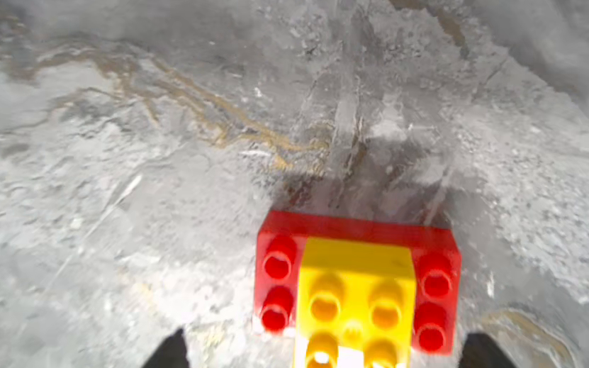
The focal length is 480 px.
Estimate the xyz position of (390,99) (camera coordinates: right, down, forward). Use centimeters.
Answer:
(3.3, -2.7, 15.6)

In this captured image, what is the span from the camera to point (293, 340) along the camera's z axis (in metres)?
0.18

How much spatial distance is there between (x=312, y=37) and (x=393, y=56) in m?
0.03

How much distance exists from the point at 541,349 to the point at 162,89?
157 millimetres

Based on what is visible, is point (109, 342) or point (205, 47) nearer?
point (205, 47)

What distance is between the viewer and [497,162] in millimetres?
157

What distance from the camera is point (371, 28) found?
0.15 m

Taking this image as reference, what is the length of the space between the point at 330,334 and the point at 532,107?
9.3cm

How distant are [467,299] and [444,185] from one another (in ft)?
0.13

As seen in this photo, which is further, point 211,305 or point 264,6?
point 211,305

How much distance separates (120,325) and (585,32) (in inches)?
7.43

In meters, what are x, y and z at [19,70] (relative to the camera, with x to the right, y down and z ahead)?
(-0.096, -0.038, 0.171)

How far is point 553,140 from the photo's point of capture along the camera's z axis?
0.500 feet

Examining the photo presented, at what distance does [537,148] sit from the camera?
154mm

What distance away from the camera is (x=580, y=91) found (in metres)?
0.15

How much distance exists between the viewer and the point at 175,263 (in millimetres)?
182

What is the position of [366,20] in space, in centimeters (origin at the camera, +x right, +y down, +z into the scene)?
(2.4, -5.1, 15.0)

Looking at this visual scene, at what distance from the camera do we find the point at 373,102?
15.7 centimetres

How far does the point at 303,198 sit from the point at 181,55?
0.06 meters

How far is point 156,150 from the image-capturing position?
172 millimetres

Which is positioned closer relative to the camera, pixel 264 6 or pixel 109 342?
pixel 264 6
